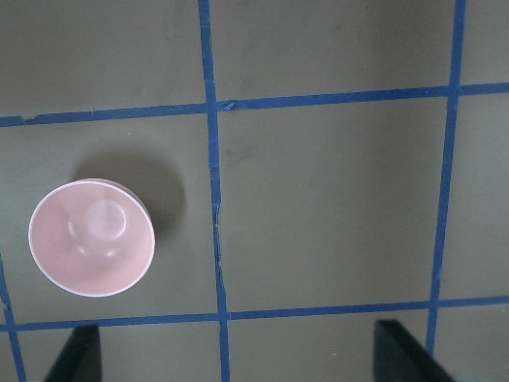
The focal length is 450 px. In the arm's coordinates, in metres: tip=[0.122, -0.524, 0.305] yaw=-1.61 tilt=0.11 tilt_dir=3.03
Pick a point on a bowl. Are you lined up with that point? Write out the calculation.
Bowl: at (92, 238)
Where the gripper would land: (216, 162)
Gap right in the picture ≈ -0.134 m
Gap up in the picture ≈ -0.079 m
Picture right, in the arm's axes = (cos(yaw), sin(yaw)) = (cos(-1.61), sin(-1.61)) = (-0.039, -0.999)
Picture up, in the arm's axes = (-sin(yaw), cos(yaw)) = (0.999, -0.039)
Move = gap right * picture right + gap up * picture up = -0.134 * (-0.039, -0.999) + (-0.079) * (0.999, -0.039) = (-0.074, 0.137) m
New position = tip + move = (0.122, -0.524) + (-0.074, 0.137) = (0.048, -0.387) m
Distance to move = sqrt((-0.074)^2 + 0.137^2) = 0.156 m
Lined up (within 0.02 m)? 0.156 >= 0.02, so no
